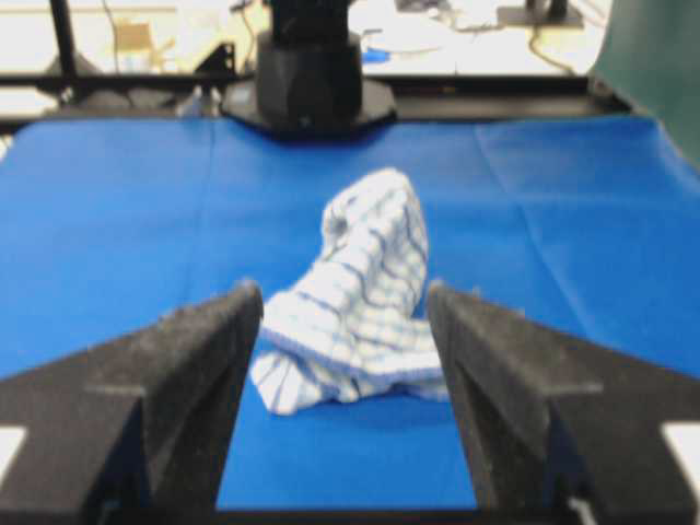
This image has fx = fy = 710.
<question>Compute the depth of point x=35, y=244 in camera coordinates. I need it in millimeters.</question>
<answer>That's 578 millimeters.</answer>
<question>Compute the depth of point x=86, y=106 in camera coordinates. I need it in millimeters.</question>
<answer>That's 879 millimeters.</answer>
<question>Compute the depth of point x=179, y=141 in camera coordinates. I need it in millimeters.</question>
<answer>That's 762 millimeters.</answer>
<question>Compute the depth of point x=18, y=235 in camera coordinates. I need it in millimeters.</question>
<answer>That's 589 millimeters.</answer>
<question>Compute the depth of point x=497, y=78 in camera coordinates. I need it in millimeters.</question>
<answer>That's 954 millimeters.</answer>
